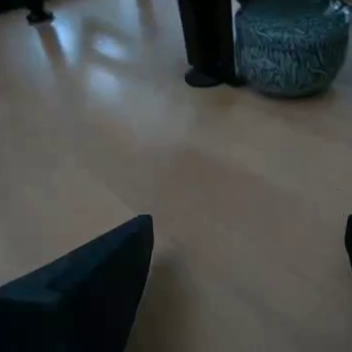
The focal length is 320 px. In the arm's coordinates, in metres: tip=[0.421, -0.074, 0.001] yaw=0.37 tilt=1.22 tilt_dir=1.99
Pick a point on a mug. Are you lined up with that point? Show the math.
Mug: pixel (289, 43)
Spot straight below the gripper: (253, 247)
Gap right in the picture ≈ 0.028 m
Gap up in the picture ≈ 0.094 m
Picture right, in the arm's axes = (cos(yaw), sin(yaw)) = (cos(0.37), sin(0.37)) = (0.932, 0.362)
Picture up, in the arm's axes = (-sin(yaw), cos(yaw)) = (-0.362, 0.932)
Move = gap right · picture right + gap up · picture up = 0.028 · (0.932, 0.362) + 0.094 · (-0.362, 0.932) = (-0.008, 0.098) m
Goal = tip + move = (0.421, -0.074) + (-0.008, 0.098) = (0.413, 0.024) m
Distance to move = √((-0.008)² + 0.098²) = 0.098 m
Lined up (within 0.02 m)? 0.098 ≥ 0.02, so no
